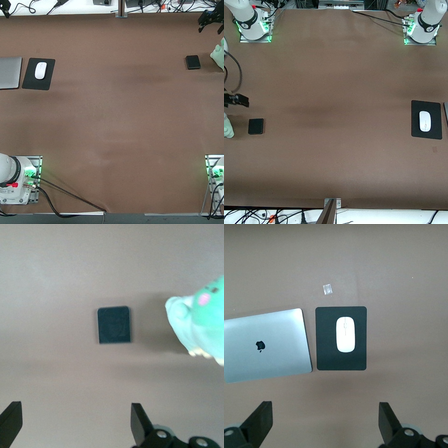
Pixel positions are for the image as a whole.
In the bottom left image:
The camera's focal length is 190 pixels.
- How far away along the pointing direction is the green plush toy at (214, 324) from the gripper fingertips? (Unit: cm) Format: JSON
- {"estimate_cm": 9.4}
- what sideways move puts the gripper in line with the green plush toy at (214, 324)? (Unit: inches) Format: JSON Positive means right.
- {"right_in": 7.1}
